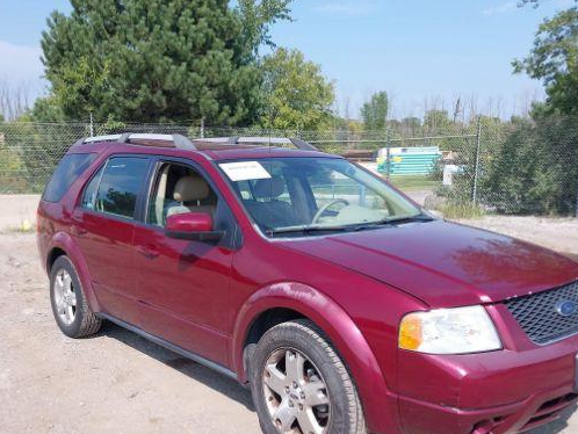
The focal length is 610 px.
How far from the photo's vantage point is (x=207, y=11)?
18737 millimetres

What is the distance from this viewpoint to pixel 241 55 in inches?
835

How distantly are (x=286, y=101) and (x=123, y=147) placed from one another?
2226 centimetres

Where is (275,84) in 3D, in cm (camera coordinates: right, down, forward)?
(-61, -601, 2778)

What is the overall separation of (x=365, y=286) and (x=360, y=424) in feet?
2.26

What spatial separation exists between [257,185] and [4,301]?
4260mm

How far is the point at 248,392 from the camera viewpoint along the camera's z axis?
14.1ft

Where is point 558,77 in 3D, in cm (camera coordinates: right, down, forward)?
(670, -347, 1542)

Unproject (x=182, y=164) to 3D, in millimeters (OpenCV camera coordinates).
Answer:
(-754, -374, 4320)

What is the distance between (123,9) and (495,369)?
1883 centimetres

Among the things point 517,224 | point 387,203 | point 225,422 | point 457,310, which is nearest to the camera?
point 457,310

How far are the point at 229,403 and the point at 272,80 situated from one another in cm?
2533

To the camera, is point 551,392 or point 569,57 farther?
point 569,57

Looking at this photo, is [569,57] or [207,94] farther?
[207,94]

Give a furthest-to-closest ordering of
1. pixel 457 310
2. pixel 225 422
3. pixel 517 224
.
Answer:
pixel 517 224
pixel 225 422
pixel 457 310

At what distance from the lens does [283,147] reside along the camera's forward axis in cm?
481

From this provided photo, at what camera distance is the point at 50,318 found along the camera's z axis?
241 inches

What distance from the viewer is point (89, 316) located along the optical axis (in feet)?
17.1

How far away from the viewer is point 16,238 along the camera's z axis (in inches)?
443

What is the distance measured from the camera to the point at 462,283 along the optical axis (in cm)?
297

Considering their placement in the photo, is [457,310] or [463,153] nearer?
[457,310]

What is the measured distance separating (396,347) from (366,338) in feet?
0.55

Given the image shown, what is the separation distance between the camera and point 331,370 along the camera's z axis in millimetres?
3026
